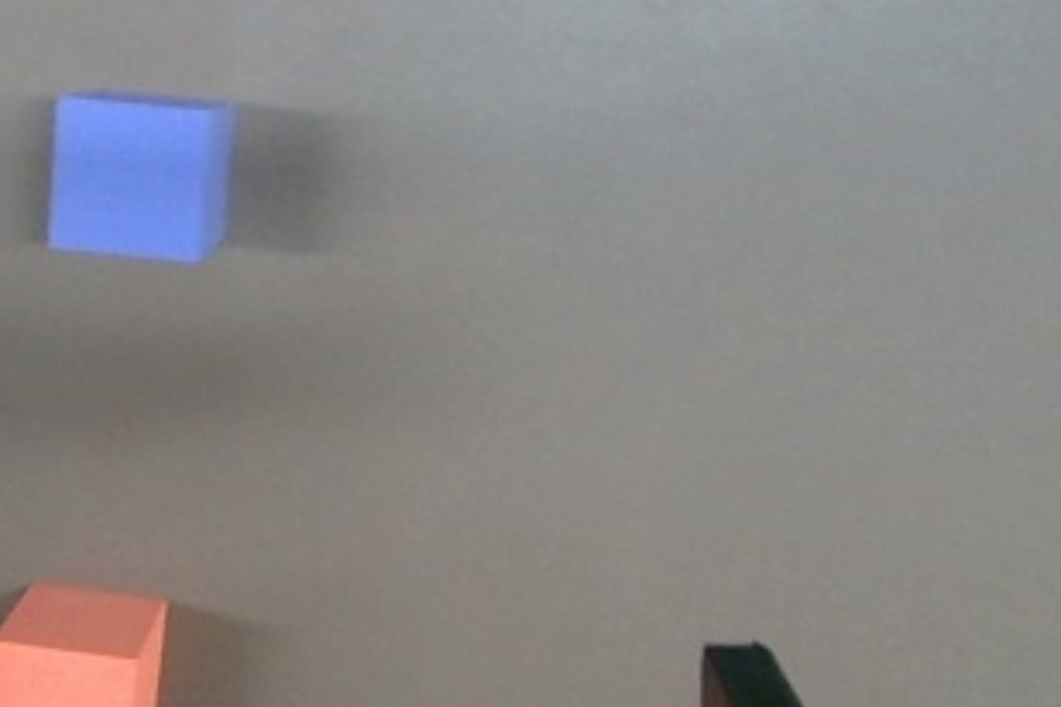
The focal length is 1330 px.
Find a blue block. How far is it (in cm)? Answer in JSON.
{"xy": [142, 166], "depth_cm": 51.5}
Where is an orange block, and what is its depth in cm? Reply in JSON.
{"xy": [73, 657], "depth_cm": 54.4}
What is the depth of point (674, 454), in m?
0.586
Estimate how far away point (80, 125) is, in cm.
51.4
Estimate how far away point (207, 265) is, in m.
0.581
